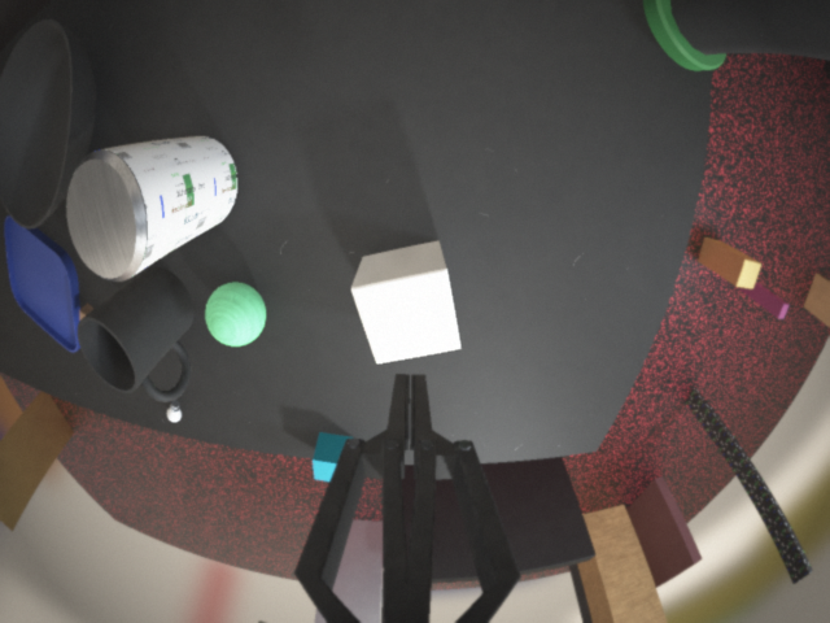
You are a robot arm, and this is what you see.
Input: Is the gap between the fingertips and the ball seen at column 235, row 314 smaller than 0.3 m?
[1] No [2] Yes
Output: 2
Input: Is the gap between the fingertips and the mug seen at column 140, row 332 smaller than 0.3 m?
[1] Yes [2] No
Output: 1
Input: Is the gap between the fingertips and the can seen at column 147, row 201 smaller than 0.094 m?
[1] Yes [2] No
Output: 2
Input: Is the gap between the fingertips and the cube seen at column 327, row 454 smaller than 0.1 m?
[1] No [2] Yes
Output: 1
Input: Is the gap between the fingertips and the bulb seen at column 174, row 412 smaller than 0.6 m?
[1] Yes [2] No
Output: 1
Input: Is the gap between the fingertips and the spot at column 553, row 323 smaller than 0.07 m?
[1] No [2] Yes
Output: 1
